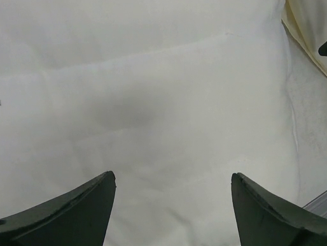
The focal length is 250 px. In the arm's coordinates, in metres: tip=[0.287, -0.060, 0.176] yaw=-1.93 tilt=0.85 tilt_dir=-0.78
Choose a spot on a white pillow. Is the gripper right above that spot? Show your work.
White pillow: at (158, 101)
Spot straight below the gripper: (138, 157)
Gap right in the image ≈ 0.017 m
Gap up in the image ≈ 0.049 m
Image right, in the arm's axes = (cos(yaw), sin(yaw)) = (cos(-1.93), sin(-1.93)) = (-0.352, -0.936)
Image up, in the arm's axes = (-sin(yaw), cos(yaw)) = (0.936, -0.352)
Move = gap right × image right + gap up × image up = 0.017 × (-0.352, -0.936) + 0.049 × (0.936, -0.352) = (0.040, -0.033) m
New position = tip + move = (0.287, -0.060) + (0.040, -0.033) = (0.327, -0.093) m
Length of the move = √(0.040² + (-0.033)²) = 0.052 m
Lined up (within 0.02 m)? 0.052 ≥ 0.02, so no
